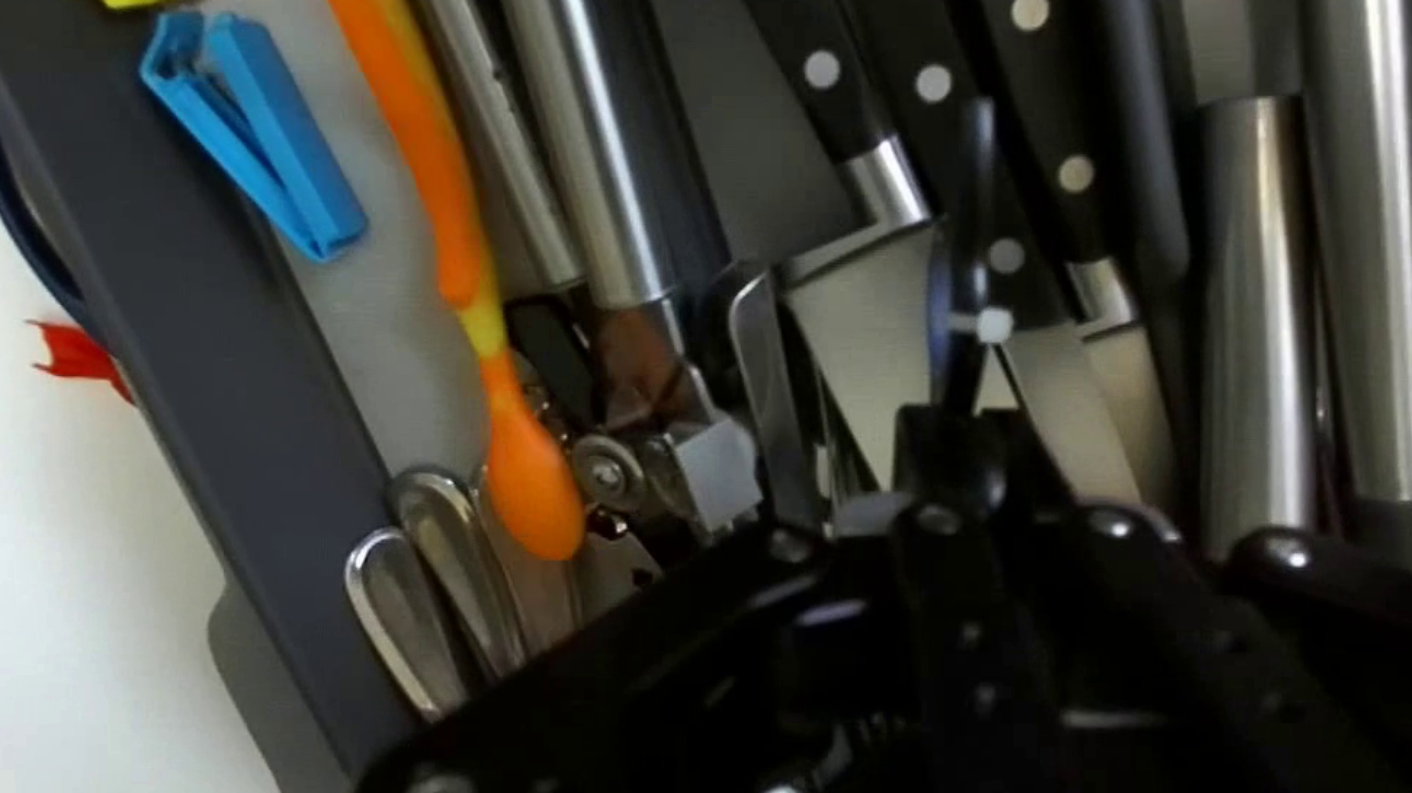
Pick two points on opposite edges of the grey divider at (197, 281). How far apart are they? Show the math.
Physical span ~ 4.3 cm
Edge pixels: (103, 323), (271, 249)
Apparent span = sqrt((271 - 103)**2 + (323 - 249)**2) = 184 px
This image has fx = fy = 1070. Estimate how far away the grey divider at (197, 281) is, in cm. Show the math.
Depth = focal length * physical span / apparent span = 1070 * 4.3 / 184 = 25.0 cm
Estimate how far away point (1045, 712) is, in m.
0.089
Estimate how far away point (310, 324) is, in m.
0.277
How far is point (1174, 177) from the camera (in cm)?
21.2
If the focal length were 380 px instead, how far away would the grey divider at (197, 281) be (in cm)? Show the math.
Depth = focal length * physical span / apparent span = 380 * 4.3 / 184 = 8.9 cm
